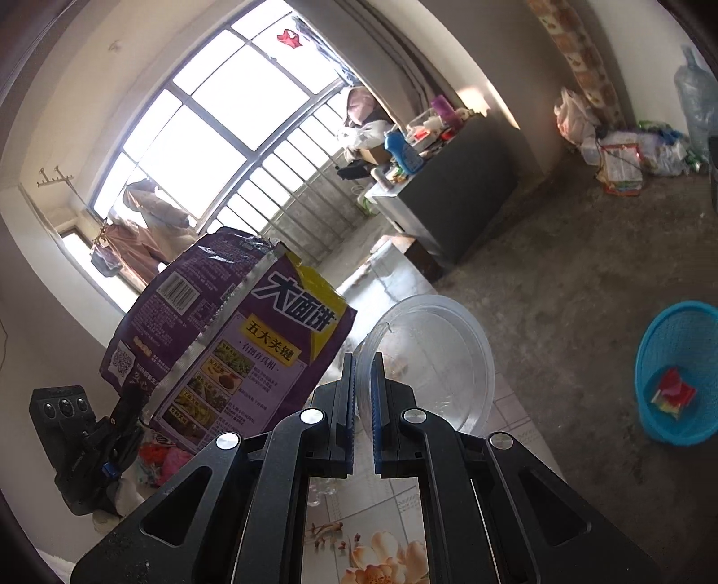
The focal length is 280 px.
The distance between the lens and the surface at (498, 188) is 1.051 m.
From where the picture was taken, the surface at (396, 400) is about 0.087 m away.
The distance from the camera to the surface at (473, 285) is 0.948 m.
